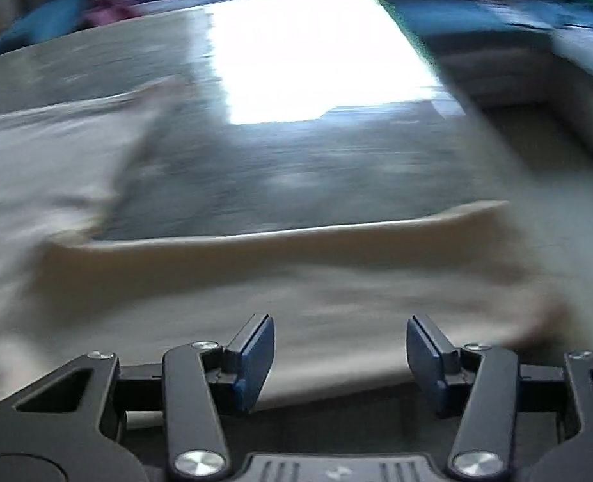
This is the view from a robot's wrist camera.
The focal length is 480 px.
The image puts the point at <11, 290> at a depth of 228 mm.
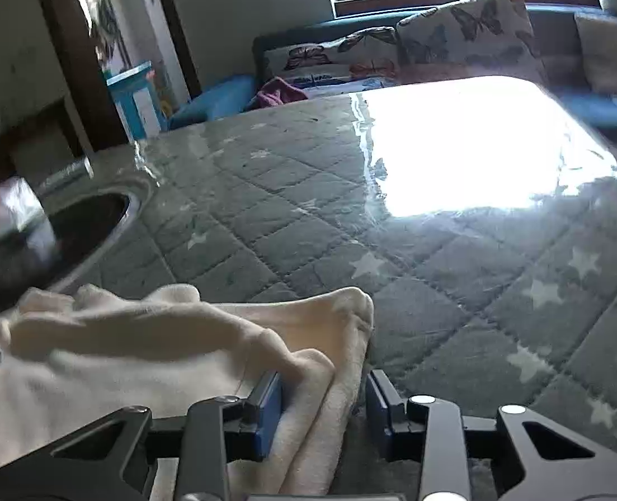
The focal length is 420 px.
The image puts the point at <433, 134> at a depth of 406 mm.
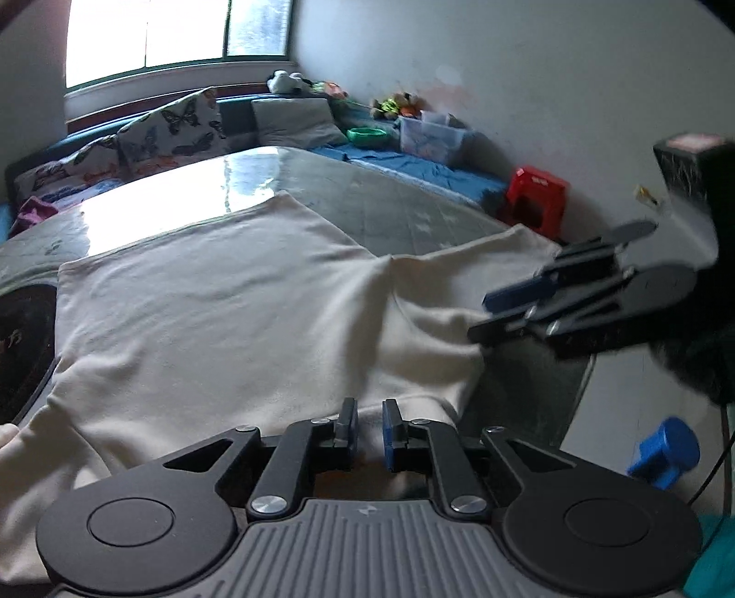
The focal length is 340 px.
The image puts the point at <294, 401> at a depth of 180 mm.
